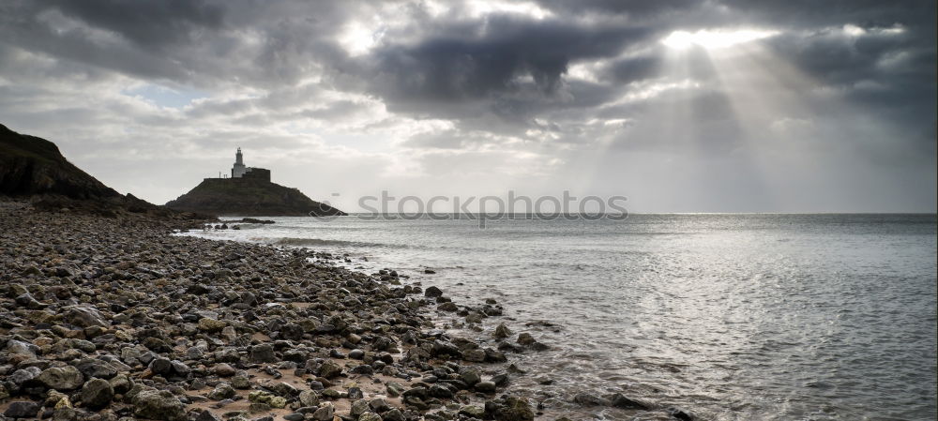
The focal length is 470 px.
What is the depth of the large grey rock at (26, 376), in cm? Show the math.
Endpoints: (7, 380), (41, 371)
Physical size ~ 36.5 cm
Apparent size = sqrt((41 - 7)**2 + (380 - 371)**2) = 35 px
Distance from the camera = focal length * physical size / apparent size = 470 * 36.5 / 35 = 490.1 cm
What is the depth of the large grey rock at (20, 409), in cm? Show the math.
Endpoints: (0, 413), (40, 408)
Physical size ~ 38.2 cm
Apparent size = sqrt((40 - 0)**2 + (413 - 408)**2) = 40 px
Distance from the camera = focal length * physical size / apparent size = 470 * 38.2 / 40 = 448.9 cm
